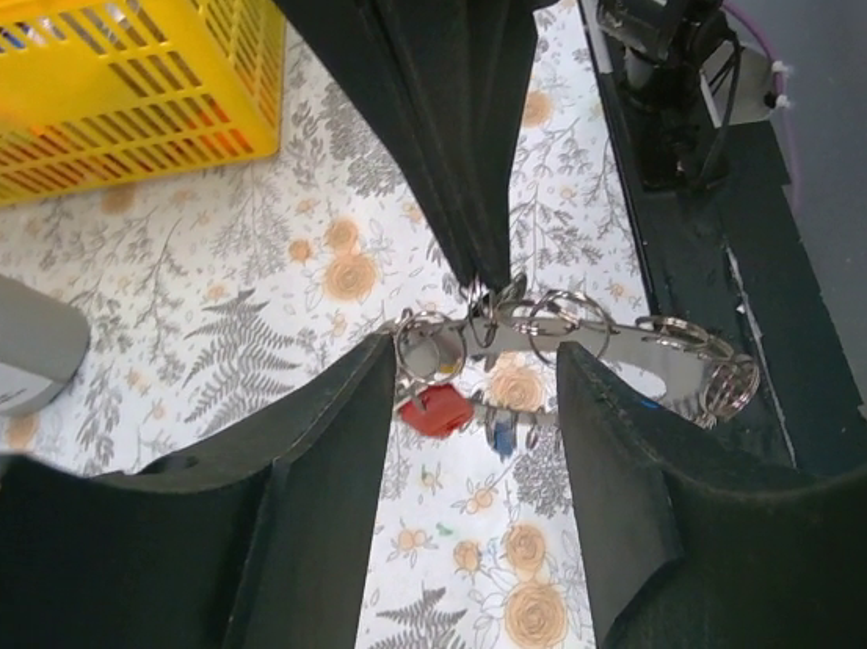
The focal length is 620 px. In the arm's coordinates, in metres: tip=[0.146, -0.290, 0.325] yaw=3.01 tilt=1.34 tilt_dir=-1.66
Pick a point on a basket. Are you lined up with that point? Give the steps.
Basket: at (137, 54)
Where the gripper would land if lowered vertically: (545, 499)
Offset right in the picture ≈ -0.265 m
Offset up in the picture ≈ 0.278 m
Picture right, in the arm's axes = (cos(yaw), sin(yaw)) = (cos(3.01), sin(3.01)) = (-0.991, 0.131)
Picture up, in the arm's axes = (-sin(yaw), cos(yaw)) = (-0.131, -0.991)
Move = offset right × picture right + offset up × picture up = -0.265 × (-0.991, 0.131) + 0.278 × (-0.131, -0.991) = (0.226, -0.310) m
Goal = tip + move = (0.146, -0.290) + (0.226, -0.310) = (0.372, -0.600) m
Distance to move = √(0.226² + (-0.310)²) = 0.384 m
Lined up (within 0.02 m)? 0.384 ≥ 0.02, so no
